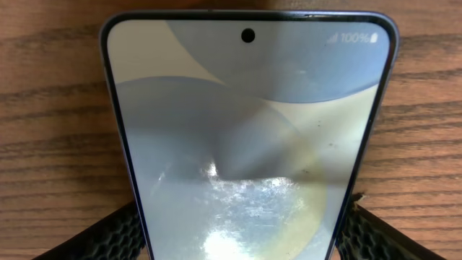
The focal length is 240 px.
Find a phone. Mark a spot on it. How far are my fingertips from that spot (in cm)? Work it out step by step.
Where the fingertips would meet: at (229, 213), depth ~ 9.5 cm
Phone: at (247, 89), depth ~ 6.1 cm
Forward = object depth - fingertip depth = 6.1 - 9.5 = -3.4 cm
Right of the fingertips ~ 0.5 cm
Down from the fingertips ~ -4.5 cm
Total distance = sqrt(forward**2 + right**2 + down**2) = sqrt((-3.4)**2 + 0.5**2 + (-4.5)**2) = 5.7 cm
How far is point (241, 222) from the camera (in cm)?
8.5
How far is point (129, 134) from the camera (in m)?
0.07
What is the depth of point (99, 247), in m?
0.06
